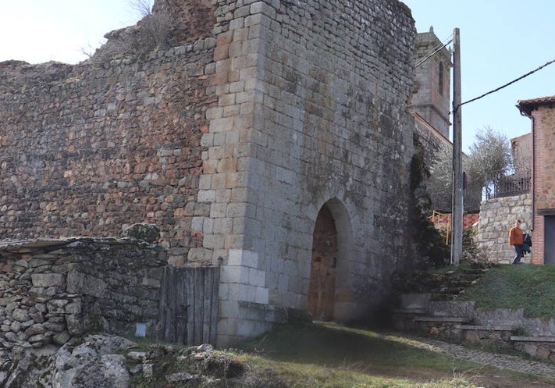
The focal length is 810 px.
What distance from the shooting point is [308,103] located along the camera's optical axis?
12670 millimetres

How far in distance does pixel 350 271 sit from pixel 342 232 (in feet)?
2.15

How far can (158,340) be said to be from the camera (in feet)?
34.0

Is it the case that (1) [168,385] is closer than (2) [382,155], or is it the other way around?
(1) [168,385]

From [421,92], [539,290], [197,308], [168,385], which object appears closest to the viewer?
[168,385]

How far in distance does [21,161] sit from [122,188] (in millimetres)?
3228

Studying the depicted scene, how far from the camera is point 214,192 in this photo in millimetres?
11652

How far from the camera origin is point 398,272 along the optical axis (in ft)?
48.5

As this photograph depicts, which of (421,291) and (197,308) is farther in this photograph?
(421,291)

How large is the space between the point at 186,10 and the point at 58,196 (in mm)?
3979

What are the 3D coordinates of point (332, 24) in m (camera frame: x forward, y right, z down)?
(13.38, 0.90, -2.79)

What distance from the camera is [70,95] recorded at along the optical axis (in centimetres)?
1454

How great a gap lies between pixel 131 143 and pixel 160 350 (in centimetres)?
492

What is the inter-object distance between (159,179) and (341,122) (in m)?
3.16

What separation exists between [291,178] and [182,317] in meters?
2.74

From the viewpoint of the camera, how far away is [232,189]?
11.4 metres

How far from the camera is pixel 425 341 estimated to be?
40.5ft

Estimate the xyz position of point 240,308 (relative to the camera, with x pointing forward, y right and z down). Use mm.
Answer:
(11098, -512, 1555)

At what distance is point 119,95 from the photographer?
13.7 meters

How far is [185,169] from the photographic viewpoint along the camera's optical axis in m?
12.2

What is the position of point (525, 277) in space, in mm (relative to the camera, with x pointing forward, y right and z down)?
(13906, 4122, 1383)

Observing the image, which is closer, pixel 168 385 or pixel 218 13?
pixel 168 385

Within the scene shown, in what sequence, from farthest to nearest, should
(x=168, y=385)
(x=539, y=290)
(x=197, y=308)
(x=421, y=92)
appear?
(x=421, y=92), (x=539, y=290), (x=197, y=308), (x=168, y=385)
